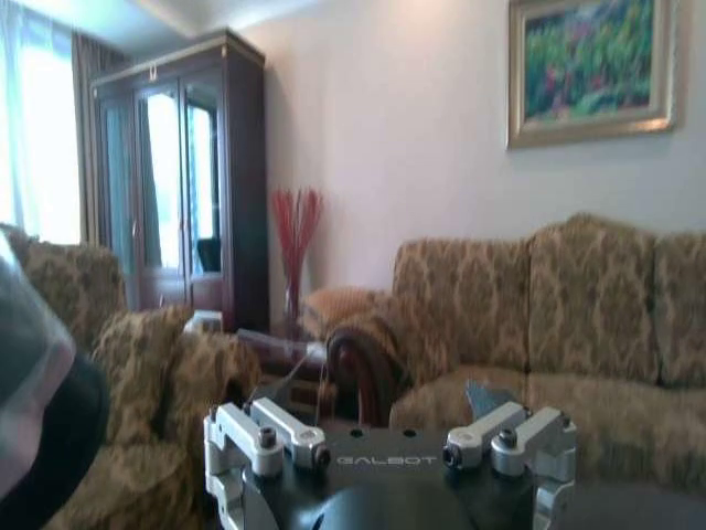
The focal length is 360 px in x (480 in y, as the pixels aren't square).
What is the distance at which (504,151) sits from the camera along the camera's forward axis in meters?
2.11

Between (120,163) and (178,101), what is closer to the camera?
(178,101)

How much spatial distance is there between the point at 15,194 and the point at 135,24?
1317 millimetres

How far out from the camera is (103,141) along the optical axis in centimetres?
302.8

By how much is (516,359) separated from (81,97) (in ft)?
12.04

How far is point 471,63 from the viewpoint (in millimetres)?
2170

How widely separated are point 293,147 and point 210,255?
86.2 cm

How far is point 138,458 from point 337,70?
2.17m

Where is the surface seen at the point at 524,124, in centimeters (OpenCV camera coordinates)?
(95.9, -62.5, 205.2)

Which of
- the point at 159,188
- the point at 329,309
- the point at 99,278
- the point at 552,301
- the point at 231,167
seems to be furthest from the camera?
the point at 159,188

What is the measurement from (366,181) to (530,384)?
4.667 ft

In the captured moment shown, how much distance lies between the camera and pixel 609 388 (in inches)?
57.58

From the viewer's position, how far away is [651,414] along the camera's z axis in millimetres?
1212

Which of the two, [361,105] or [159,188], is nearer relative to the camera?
[361,105]

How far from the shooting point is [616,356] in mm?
1600

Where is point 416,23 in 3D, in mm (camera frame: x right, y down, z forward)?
(377, -1187, 2301)

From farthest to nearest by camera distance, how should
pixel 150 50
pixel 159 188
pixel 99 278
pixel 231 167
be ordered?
pixel 150 50
pixel 159 188
pixel 231 167
pixel 99 278

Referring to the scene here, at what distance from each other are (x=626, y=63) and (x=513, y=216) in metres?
0.79

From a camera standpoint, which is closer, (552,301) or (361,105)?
(552,301)

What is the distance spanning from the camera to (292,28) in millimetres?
2685

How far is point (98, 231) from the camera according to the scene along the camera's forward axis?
303.8 cm

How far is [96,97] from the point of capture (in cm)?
299.9

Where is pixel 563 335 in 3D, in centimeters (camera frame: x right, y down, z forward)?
(98.1, 23.7, 170.1)
